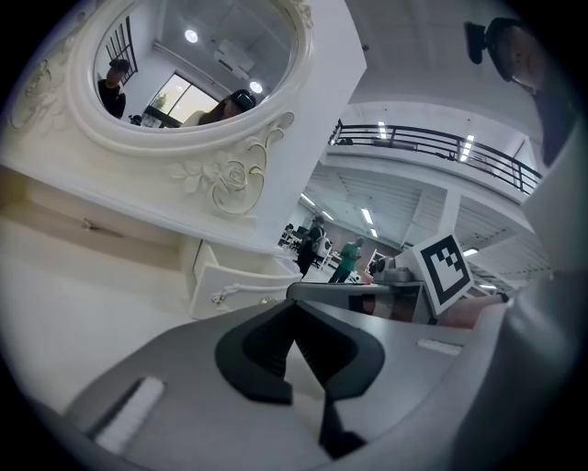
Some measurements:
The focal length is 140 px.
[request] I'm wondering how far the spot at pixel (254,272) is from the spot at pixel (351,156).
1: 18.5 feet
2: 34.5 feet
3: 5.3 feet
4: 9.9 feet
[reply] 4: 9.9 feet
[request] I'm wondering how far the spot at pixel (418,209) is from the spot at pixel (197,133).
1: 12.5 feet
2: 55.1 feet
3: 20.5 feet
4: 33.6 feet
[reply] 1: 12.5 feet
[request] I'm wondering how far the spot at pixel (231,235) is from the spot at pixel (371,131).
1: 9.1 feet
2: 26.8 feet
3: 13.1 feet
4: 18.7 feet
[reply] 3: 13.1 feet
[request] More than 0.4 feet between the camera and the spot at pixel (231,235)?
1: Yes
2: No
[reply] 1: Yes
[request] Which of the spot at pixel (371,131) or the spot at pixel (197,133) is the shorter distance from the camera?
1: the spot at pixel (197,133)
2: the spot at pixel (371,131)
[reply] 1: the spot at pixel (197,133)
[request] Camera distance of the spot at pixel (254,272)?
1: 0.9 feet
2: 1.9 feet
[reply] 1: 0.9 feet
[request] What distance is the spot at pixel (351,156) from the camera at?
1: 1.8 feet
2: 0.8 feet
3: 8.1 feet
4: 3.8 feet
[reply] 3: 8.1 feet
